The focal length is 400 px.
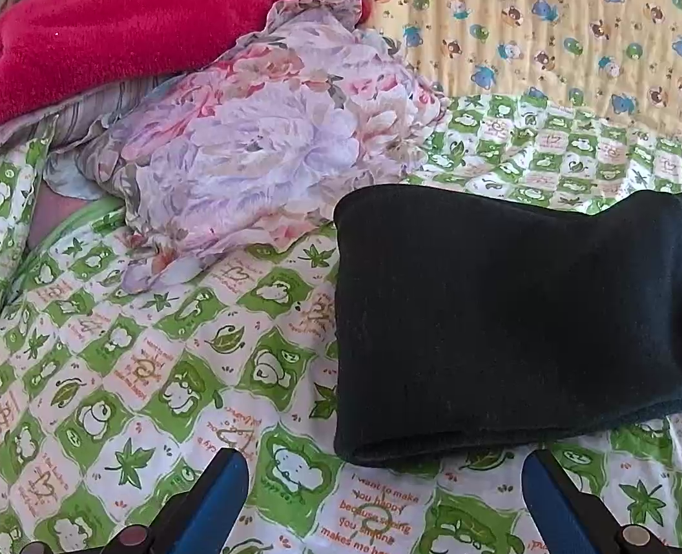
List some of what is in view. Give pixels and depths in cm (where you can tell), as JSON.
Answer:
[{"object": "blanket", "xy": [155, 14]}, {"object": "floral cloth", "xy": [270, 156], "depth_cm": 35.0}, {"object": "folded black pants", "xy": [521, 325], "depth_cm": 15.4}, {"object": "quilt", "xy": [619, 28]}]

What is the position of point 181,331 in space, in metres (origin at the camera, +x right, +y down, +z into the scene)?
(-0.100, 0.031, 0.232)

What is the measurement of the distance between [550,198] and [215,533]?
1.263 ft

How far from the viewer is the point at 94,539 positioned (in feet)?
0.417

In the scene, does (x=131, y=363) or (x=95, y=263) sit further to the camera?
(x=95, y=263)

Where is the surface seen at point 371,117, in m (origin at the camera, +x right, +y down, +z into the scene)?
(0.030, -0.182, 0.427)

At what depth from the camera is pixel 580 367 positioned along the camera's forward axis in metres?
0.142

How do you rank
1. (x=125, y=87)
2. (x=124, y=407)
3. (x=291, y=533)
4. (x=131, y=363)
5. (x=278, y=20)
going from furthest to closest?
(x=278, y=20), (x=125, y=87), (x=131, y=363), (x=124, y=407), (x=291, y=533)

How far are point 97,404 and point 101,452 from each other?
3.4 centimetres

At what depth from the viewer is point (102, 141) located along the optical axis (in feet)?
1.129

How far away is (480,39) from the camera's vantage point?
1.517 feet

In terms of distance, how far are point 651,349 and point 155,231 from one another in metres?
0.364

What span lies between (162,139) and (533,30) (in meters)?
0.478

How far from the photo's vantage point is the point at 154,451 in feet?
0.542

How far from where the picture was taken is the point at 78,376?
208 millimetres

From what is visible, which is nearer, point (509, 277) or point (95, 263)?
point (509, 277)

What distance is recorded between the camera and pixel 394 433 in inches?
5.11

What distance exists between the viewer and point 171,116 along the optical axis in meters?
0.353
